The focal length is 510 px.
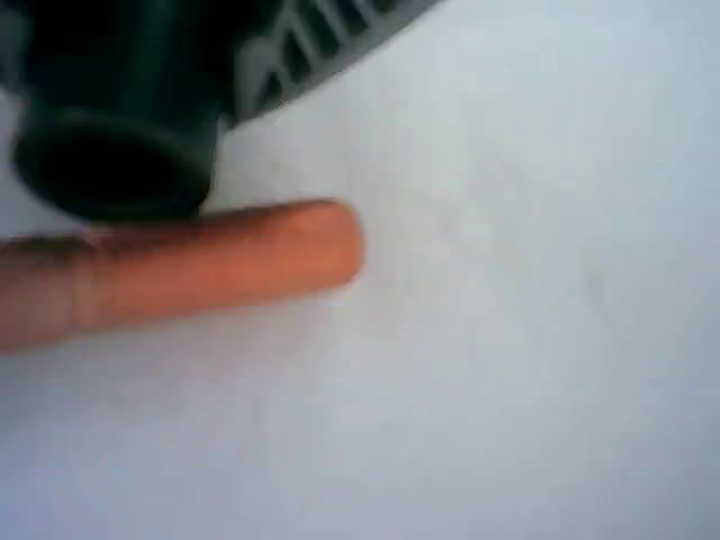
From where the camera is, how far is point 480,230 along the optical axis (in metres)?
0.140

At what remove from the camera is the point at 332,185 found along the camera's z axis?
142 mm

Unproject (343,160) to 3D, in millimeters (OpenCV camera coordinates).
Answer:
(-3, -28, 139)

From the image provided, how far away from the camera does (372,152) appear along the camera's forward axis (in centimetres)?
13.7

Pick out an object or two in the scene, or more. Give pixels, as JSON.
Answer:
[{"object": "copper bolt", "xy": [192, 270]}, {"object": "black sleeve", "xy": [107, 131]}]

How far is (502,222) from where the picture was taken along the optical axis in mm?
138

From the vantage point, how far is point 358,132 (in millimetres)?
135

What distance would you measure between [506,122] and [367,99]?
36 mm

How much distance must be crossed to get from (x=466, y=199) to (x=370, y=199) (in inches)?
1.02

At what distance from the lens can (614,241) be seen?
135mm

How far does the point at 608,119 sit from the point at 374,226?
64 millimetres

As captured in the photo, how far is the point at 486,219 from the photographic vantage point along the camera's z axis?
0.139 meters

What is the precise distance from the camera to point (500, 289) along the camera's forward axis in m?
0.147

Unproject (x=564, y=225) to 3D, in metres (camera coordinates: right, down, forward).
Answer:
(0.056, -0.010, 0.136)

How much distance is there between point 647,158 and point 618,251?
25 millimetres
